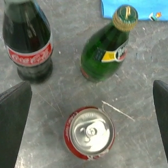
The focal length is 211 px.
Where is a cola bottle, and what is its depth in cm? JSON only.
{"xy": [26, 36], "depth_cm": 21.7}
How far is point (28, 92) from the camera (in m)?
0.14
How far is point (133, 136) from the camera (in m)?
0.37
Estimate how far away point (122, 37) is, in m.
0.26
